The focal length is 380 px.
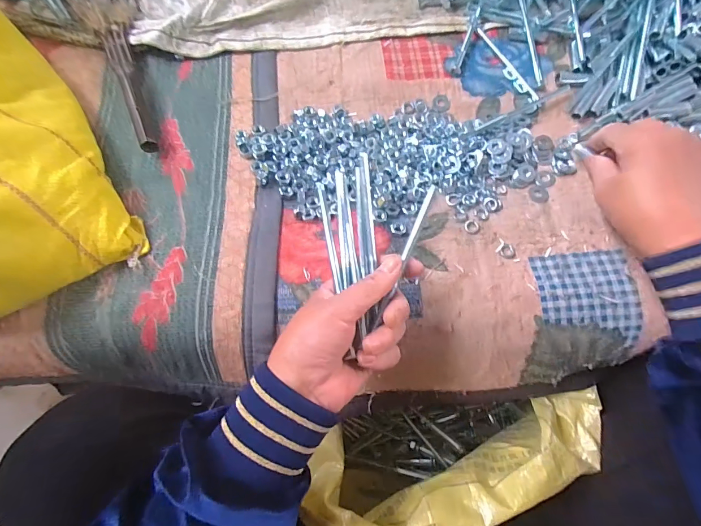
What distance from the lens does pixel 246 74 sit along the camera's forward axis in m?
0.42

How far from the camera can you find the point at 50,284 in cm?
30.5

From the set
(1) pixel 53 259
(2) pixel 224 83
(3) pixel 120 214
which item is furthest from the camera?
(2) pixel 224 83

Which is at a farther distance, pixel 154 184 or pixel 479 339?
pixel 154 184

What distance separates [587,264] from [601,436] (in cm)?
17.6

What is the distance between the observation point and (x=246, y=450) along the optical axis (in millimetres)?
229

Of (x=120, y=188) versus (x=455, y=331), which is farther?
(x=120, y=188)

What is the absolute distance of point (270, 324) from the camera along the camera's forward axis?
319 millimetres

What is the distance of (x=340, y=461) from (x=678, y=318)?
0.965ft

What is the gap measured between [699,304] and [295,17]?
0.49 m

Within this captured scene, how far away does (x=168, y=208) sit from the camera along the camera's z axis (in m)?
0.36

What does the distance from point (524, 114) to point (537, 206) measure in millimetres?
111

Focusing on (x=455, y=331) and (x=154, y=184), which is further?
(x=154, y=184)

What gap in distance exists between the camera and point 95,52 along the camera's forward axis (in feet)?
1.40

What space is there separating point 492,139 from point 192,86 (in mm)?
330

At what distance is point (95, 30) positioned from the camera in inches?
16.36

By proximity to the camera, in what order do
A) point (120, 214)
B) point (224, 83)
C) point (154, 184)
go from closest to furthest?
point (120, 214), point (154, 184), point (224, 83)

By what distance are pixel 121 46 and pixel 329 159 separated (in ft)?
0.87

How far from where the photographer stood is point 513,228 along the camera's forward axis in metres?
0.36

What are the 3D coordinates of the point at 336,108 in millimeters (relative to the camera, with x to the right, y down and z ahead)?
(-16, -169, 412)

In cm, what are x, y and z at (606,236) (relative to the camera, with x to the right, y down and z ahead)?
(23.8, -2.5, 35.1)

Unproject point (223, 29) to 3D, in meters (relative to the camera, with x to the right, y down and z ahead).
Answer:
(-0.148, -0.271, 0.438)

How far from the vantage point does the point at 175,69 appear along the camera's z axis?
0.43 metres
